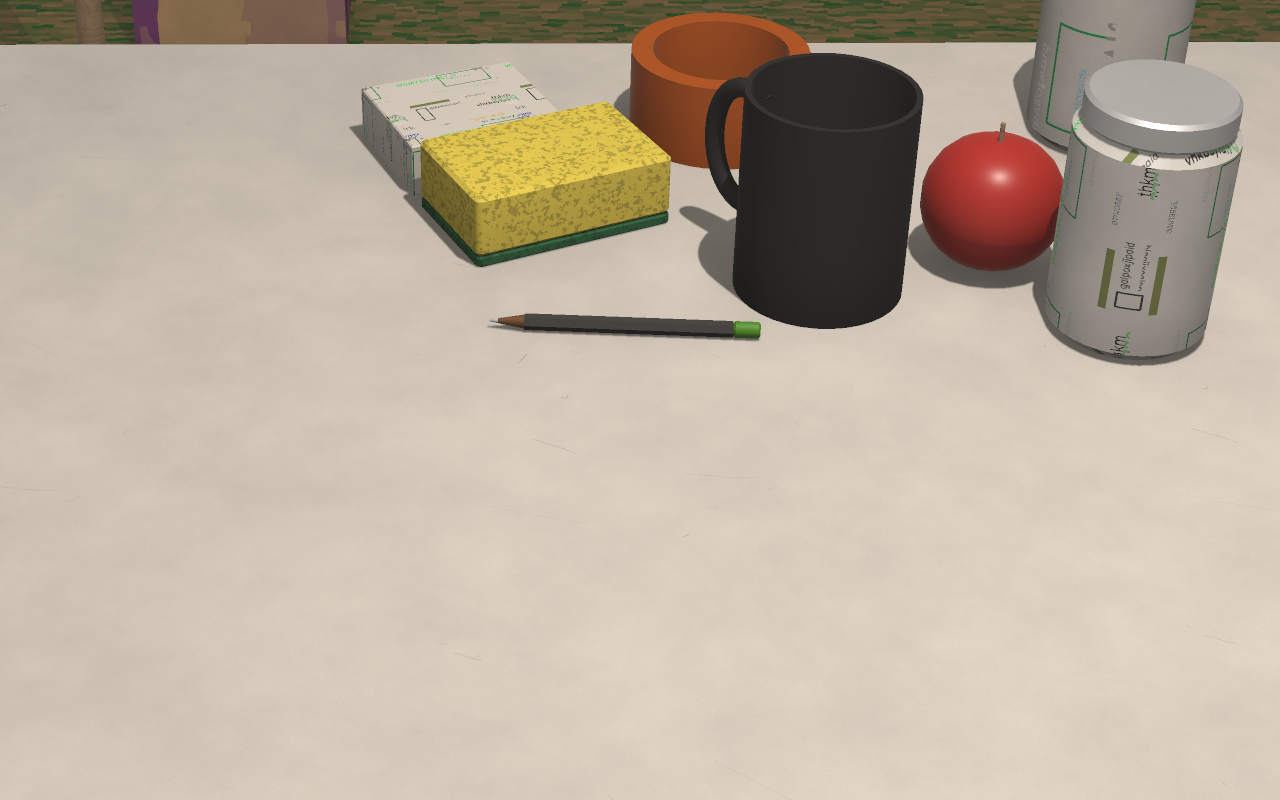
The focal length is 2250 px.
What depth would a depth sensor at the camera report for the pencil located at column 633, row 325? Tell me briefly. 108.1 centimetres, roughly.
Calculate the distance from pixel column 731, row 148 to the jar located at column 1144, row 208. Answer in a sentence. I'd say 26.9 centimetres.
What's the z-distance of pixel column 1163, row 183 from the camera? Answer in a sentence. Its depth is about 102.0 centimetres.
